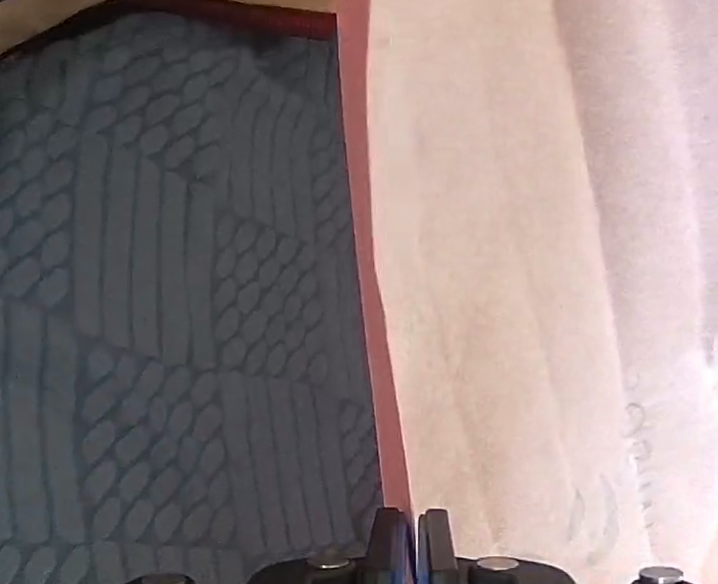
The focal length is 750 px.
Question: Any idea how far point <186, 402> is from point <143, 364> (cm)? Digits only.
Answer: 2.3

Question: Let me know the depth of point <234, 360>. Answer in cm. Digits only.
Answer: 28.9

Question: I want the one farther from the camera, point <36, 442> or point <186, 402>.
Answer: point <186, 402>

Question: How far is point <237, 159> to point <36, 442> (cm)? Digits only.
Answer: 15.1

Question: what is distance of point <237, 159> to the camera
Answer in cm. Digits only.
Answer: 31.7

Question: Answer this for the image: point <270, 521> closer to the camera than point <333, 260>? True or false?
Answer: True.

